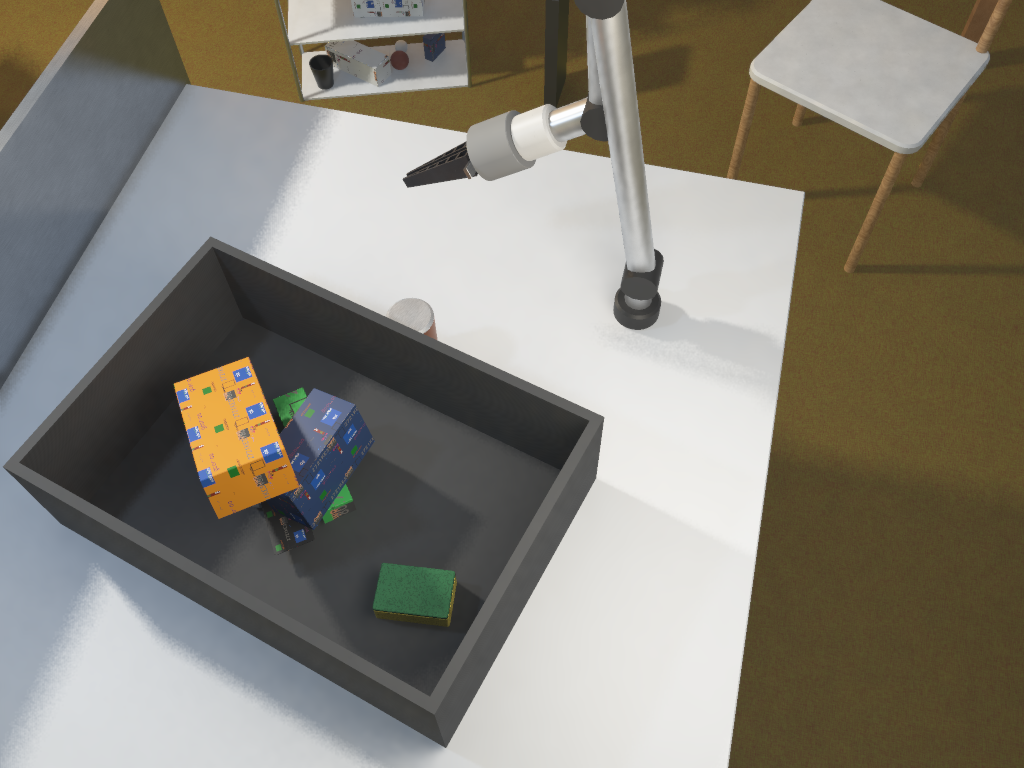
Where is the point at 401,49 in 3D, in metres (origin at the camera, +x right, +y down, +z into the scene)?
(-0.337, -1.021, 3.009)

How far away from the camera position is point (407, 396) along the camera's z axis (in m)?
1.41

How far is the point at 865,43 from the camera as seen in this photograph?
93.04 inches

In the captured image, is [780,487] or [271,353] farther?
[780,487]

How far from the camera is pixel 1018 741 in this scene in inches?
77.48

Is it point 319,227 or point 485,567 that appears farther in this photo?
point 319,227

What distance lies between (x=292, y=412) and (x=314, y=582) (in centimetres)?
23.9

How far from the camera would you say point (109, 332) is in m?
1.48

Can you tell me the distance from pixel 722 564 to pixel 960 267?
1.68 meters

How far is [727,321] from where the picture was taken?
147.4 centimetres

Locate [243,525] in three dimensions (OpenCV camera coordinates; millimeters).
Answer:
(-357, 188, 1310)

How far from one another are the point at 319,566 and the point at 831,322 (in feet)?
5.46

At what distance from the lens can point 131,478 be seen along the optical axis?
1.35m

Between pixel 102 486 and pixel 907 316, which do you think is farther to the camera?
pixel 907 316

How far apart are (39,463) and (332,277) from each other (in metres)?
0.51

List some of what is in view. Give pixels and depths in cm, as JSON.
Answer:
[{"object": "box", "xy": [321, 455], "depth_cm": 122.7}]

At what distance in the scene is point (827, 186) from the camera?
2739 millimetres

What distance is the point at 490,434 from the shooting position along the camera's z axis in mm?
1369
